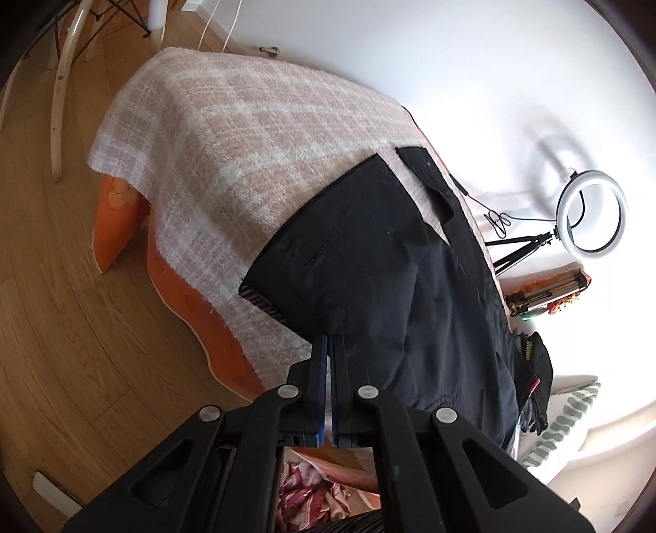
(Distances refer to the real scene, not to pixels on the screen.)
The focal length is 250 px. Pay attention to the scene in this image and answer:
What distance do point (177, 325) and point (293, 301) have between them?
0.36m

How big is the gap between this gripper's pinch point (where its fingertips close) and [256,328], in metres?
0.07

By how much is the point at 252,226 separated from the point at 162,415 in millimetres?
392

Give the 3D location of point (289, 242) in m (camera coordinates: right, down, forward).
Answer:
(-0.019, -0.017, 0.126)

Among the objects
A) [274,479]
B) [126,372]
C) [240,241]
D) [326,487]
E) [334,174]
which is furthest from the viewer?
[326,487]

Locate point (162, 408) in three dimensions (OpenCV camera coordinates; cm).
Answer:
(-27.5, 22.0, 31.1)

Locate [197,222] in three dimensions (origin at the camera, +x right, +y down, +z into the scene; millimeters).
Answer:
(-84, -35, 145)

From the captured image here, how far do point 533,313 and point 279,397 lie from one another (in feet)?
2.70

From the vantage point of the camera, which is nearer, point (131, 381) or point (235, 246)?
point (235, 246)

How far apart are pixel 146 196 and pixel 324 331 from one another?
0.20 m

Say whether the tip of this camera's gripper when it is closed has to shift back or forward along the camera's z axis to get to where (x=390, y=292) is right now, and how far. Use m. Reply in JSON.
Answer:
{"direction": "forward", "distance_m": 0.032}

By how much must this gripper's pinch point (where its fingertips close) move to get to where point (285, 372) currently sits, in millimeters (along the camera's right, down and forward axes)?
(-30, 35, 44)

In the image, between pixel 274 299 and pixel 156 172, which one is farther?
pixel 156 172

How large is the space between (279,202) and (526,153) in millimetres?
703

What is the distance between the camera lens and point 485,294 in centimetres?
37.3

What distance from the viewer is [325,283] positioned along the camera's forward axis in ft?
0.43

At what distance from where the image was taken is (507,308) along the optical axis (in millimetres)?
601

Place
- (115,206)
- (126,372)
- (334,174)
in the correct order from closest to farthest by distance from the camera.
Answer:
(334,174) → (115,206) → (126,372)

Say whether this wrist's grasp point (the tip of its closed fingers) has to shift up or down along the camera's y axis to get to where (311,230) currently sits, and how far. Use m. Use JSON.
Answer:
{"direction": "up", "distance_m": 0.060}

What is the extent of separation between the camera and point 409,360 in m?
0.15

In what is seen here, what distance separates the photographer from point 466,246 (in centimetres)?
37.8

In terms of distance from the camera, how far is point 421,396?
0.494ft

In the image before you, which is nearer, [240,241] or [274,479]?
[274,479]

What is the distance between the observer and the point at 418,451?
1.86 inches

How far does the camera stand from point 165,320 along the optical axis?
0.37m

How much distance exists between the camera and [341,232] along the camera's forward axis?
152 millimetres

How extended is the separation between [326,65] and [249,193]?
2.591 ft
